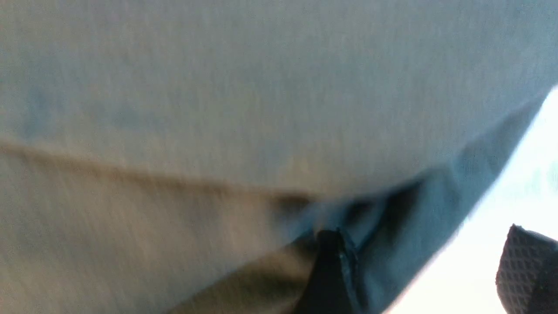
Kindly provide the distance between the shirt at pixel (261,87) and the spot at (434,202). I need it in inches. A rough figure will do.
They're about 3 in apart.

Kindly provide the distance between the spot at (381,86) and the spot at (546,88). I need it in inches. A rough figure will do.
They're about 3 in apart.

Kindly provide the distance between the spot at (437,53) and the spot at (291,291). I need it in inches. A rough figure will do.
They're about 3 in apart.

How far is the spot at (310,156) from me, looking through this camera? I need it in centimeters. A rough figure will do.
I'd estimate 11 cm.

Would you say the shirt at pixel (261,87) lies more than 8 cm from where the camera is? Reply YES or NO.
YES.

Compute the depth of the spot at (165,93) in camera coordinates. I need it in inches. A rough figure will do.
It's roughly 4 in from the lens.

